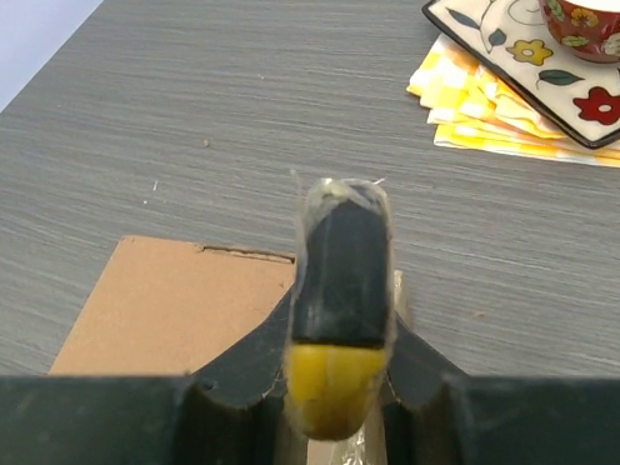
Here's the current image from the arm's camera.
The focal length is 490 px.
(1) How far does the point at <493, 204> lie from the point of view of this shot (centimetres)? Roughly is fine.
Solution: 33 cm.
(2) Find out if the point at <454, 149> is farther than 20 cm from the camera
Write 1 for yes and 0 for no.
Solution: 1
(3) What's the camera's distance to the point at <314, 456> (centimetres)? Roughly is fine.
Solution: 22 cm.
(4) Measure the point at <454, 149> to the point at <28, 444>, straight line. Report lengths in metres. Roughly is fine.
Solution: 0.37 m.
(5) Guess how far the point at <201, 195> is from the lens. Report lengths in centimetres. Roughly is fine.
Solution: 41 cm.
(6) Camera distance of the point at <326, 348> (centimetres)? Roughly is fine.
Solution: 6 cm.
